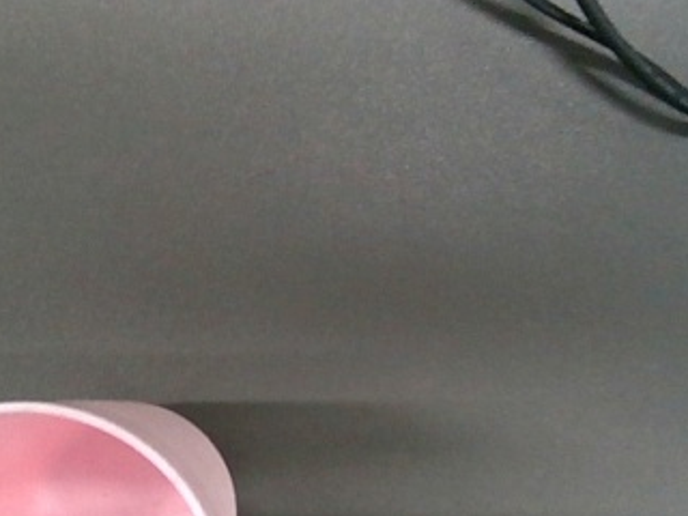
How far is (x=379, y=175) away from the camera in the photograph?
242mm

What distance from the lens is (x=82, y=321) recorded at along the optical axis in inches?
9.13

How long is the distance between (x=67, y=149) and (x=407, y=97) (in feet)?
0.32

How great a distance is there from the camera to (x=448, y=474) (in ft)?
0.78

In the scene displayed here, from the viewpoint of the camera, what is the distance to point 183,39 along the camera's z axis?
239mm

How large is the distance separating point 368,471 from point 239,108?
0.11 meters

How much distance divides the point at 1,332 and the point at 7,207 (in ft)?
0.12

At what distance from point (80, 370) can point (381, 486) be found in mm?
92

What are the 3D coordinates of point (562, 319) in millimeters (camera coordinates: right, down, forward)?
(62, 18, 245)

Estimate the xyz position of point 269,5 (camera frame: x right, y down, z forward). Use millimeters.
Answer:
(-22, -72, 242)

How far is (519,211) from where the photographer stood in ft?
0.81

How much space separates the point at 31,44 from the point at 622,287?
184 mm

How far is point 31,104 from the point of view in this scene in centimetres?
23.4

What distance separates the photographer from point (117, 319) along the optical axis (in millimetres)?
233

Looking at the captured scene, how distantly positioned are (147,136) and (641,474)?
17.2cm

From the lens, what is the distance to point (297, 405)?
0.775 ft

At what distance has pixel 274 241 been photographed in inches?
9.38

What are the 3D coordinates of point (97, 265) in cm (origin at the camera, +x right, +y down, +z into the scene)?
(-7.1, 0.2, 23.3)
